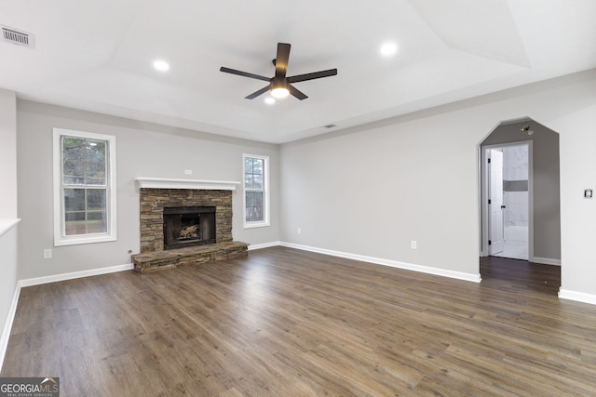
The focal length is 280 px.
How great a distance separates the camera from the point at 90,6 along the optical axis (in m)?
2.35

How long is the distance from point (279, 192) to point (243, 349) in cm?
507

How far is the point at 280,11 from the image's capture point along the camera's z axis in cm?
266

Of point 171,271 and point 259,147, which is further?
point 259,147

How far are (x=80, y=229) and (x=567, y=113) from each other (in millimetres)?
6932

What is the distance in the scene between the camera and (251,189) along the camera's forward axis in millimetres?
6770

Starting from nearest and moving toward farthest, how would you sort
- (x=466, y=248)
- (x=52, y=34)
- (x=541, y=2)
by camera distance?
1. (x=541, y=2)
2. (x=52, y=34)
3. (x=466, y=248)

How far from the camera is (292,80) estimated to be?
3268mm

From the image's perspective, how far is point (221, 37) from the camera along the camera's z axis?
10.1 feet

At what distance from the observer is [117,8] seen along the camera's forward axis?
2449 mm

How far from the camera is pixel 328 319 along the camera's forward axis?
110 inches

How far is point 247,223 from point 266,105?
275 cm

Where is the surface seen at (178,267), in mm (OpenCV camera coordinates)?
(-2109, 1215, 4891)

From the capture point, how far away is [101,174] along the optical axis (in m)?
4.64

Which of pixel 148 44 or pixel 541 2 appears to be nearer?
pixel 541 2

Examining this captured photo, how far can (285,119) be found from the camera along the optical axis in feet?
19.0

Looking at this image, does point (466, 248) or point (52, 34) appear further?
point (466, 248)

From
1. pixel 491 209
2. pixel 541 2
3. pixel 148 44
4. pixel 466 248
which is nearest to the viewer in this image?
pixel 541 2

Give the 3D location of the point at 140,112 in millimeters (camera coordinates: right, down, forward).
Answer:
(-2529, -1373, 4445)

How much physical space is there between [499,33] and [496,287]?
304cm

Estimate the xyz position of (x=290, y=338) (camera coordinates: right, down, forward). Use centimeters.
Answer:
(-7, 122, 241)

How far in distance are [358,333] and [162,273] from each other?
3.41m

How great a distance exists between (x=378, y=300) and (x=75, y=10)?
4.09 metres
